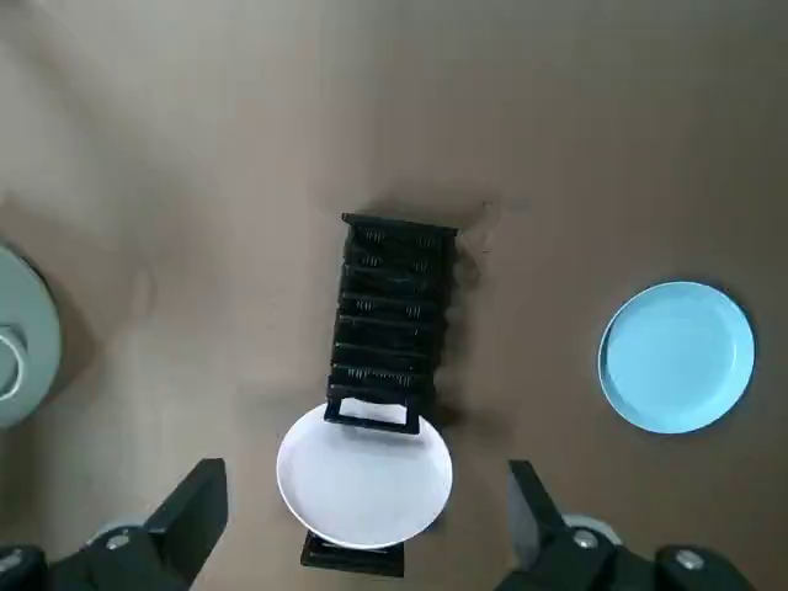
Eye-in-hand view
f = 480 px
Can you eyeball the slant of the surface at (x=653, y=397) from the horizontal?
1°.
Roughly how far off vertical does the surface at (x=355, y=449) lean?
37°.
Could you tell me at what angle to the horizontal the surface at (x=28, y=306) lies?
87°.
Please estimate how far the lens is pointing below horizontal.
83°.
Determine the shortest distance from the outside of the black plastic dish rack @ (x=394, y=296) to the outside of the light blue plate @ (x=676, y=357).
189 millimetres.
